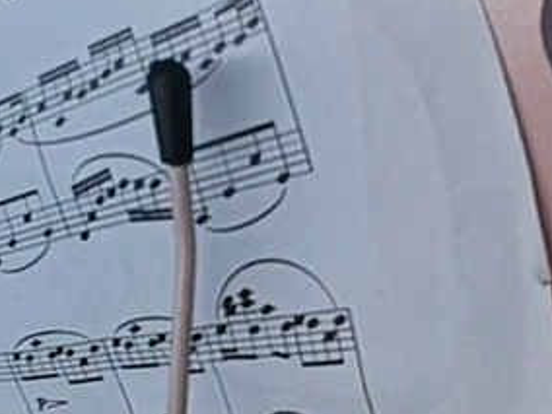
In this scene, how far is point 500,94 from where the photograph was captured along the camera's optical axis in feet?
0.267

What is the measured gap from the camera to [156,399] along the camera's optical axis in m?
0.120

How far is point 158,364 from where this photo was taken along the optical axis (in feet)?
0.385

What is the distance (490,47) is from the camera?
81 mm

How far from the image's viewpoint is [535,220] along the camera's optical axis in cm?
8.3

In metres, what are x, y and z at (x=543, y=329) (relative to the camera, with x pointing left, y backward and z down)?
(-0.038, -0.086, 0.017)

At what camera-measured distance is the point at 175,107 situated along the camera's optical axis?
0.087 metres

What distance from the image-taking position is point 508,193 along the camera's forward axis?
0.277ft

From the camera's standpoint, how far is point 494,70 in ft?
0.266

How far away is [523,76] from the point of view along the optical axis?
0.079m
